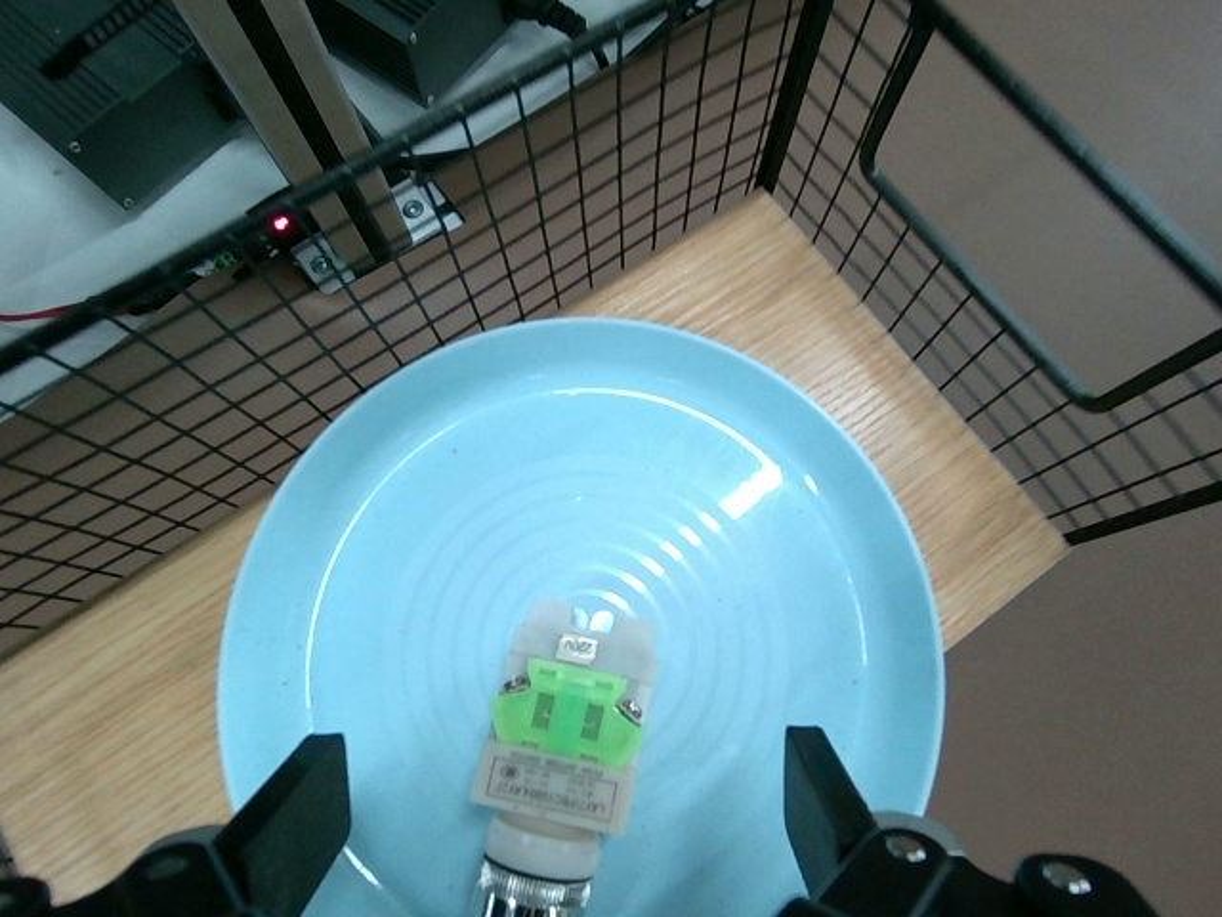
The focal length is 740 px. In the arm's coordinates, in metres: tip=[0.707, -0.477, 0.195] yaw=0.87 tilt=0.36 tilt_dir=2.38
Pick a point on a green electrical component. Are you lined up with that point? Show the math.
Green electrical component: pixel (569, 711)
Going straight down, the gripper lands at: (572, 743)
Gap right in the image ≈ 0.000 m
Gap up in the image ≈ 0.008 m
Image right, in the arm's axes = (cos(yaw), sin(yaw)) = (cos(0.87), sin(0.87)) = (0.645, 0.764)
Image up, in the arm's axes = (-sin(yaw), cos(yaw)) = (-0.764, 0.645)
Move = gap right × image right + gap up × image up = 0.000 × (0.645, 0.764) + 0.008 × (-0.764, 0.645) = (-0.006, 0.005) m
Goal = tip + move = (0.707, -0.477) + (-0.006, 0.005) = (0.701, -0.472) m
Distance to move = √((-0.006)² + 0.005²) = 0.008 m
Lined up (within 0.02 m)? 0.008 < 0.02, so yes
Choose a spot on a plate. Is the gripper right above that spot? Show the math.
Plate: pixel (592, 463)
Going straight down, the gripper lands at: (572, 743)
Gap right in the image ≈ 0.006 m
Gap up in the image ≈ 0.077 m
Image right, in the arm's axes = (cos(yaw), sin(yaw)) = (cos(0.87), sin(0.87)) = (0.645, 0.764)
Image up, in the arm's axes = (-sin(yaw), cos(yaw)) = (-0.764, 0.645)
Move = gap right × image right + gap up × image up = 0.006 × (0.645, 0.764) + 0.077 × (-0.764, 0.645) = (-0.055, 0.054) m
Goal = tip + move = (0.707, -0.477) + (-0.055, 0.054) = (0.652, -0.423) m
Distance to move = √((-0.055)² + 0.054²) = 0.077 m
Lined up (within 0.02 m)? 0.077 ≥ 0.02, so no
